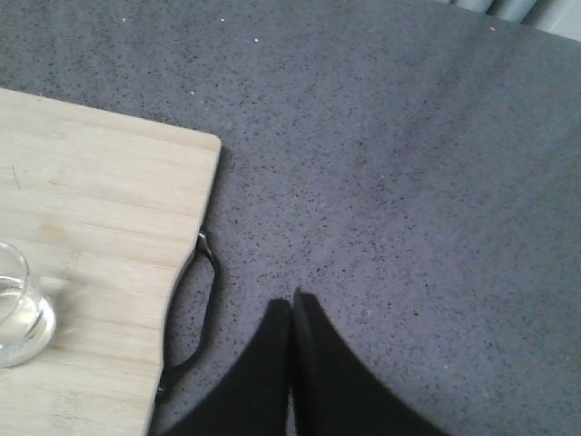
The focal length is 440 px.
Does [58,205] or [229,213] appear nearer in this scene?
[58,205]

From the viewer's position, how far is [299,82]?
439 millimetres

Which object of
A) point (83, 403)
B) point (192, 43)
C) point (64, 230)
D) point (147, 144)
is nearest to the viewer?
point (83, 403)

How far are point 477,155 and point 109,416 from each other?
1.238ft

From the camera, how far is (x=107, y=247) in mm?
287

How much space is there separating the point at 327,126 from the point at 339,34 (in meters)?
0.143

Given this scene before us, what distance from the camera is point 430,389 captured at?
0.301 metres

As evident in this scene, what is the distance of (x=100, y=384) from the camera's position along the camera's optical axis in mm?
243

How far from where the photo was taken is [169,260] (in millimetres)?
291

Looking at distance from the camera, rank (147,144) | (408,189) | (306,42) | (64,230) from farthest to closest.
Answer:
(306,42) > (408,189) > (147,144) > (64,230)

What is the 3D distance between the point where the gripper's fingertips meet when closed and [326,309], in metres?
0.203

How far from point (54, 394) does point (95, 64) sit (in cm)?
27.9

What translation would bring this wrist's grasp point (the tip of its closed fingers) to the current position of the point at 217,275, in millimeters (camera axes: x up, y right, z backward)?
(-14, -52, -181)

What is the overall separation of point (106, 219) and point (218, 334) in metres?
0.107

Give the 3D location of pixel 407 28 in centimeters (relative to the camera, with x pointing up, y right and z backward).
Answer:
(21.2, 13.4, -52.9)

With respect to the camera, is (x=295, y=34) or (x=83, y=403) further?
(x=295, y=34)

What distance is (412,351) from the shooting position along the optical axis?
0.312m

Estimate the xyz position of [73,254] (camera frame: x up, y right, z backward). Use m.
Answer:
(-0.029, -0.138, -0.280)

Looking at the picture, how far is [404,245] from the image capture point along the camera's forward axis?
360 mm

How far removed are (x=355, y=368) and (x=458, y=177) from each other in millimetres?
368

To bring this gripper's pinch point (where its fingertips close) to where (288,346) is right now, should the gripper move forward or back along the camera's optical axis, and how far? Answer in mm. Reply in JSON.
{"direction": "back", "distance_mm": 29}

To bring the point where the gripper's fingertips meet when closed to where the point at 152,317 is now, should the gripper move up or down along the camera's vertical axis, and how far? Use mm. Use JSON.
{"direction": "down", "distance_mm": 34}

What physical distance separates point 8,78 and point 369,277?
33.2cm

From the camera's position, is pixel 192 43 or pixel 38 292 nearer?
pixel 38 292

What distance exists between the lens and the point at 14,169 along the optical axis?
0.303 metres

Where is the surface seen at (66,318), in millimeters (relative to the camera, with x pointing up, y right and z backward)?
(-64, -131, -258)

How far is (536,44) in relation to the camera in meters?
0.568
